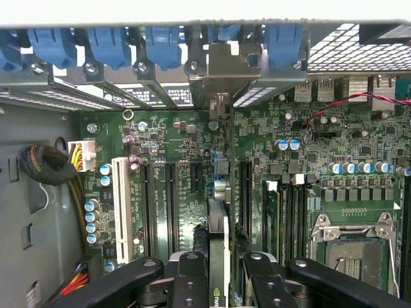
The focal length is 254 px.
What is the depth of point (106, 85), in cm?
11.0
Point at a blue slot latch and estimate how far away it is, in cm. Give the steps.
Position in the image: (110, 45)
Opposite edges: (92, 50), (127, 42)
Apparent span = sqrt((127 - 92)^2 + (50 - 42)^2) = 36 px
True span: about 1.2 cm
Depth = focal length * true span / apparent span = 254 * 1.2 / 36 = 8.5 cm
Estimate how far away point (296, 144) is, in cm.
20.4
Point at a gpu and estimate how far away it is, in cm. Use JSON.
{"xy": [218, 234], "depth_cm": 13.5}
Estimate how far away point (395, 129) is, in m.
0.212
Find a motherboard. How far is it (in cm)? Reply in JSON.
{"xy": [160, 137], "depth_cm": 20.9}
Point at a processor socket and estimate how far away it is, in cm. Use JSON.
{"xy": [349, 246], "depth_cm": 21.8}
